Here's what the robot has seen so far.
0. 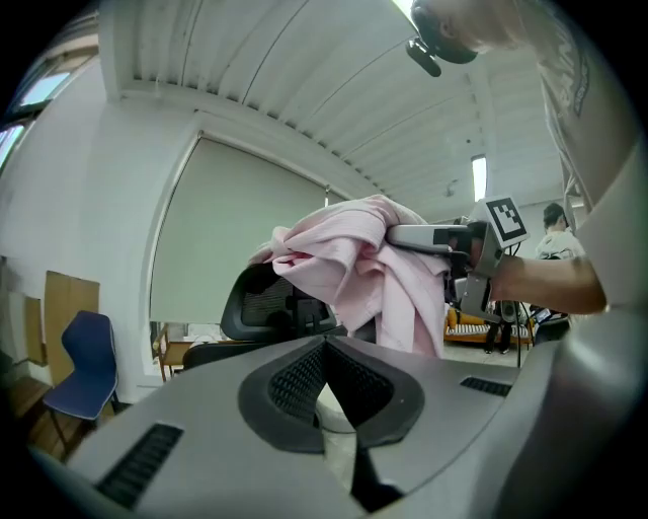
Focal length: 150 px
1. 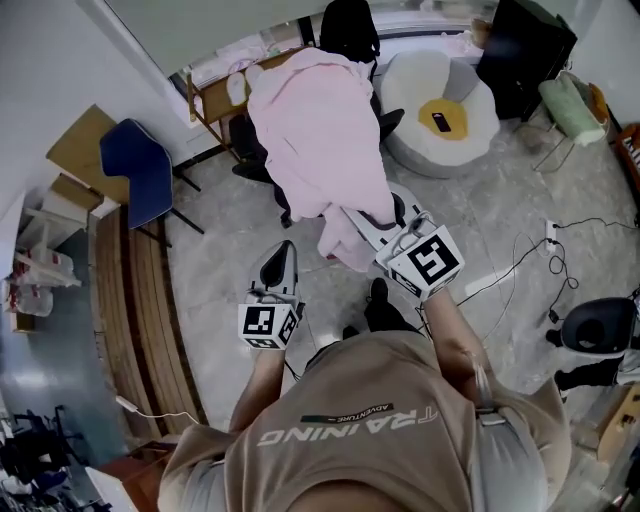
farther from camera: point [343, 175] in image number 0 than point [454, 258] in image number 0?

yes

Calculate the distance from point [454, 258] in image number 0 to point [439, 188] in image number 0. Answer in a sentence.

Point [454, 258] in image number 0 and point [439, 188] in image number 0 are 3.32 metres apart.

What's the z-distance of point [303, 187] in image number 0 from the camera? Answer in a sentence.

From the look of it, point [303, 187] in image number 0 is 1.95 metres from the camera.

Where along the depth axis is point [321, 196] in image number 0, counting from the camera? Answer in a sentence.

The depth of point [321, 196] in image number 0 is 2.14 metres.

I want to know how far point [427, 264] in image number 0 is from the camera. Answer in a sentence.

From where the picture was taken, point [427, 264] in image number 0 is about 0.17 metres away.

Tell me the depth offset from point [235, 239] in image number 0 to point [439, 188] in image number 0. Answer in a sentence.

From the camera, point [439, 188] in image number 0 is more distant than point [235, 239] in image number 0 by 1.01 metres.

